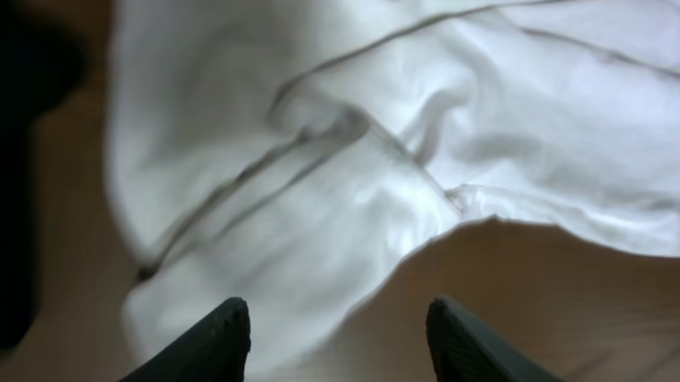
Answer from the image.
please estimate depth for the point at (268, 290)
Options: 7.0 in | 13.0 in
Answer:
7.0 in
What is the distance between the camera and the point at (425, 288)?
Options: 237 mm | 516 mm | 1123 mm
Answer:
237 mm
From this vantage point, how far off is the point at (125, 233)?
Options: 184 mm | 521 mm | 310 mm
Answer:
184 mm
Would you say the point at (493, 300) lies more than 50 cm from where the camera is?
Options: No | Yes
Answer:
No
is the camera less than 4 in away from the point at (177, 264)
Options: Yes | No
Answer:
No
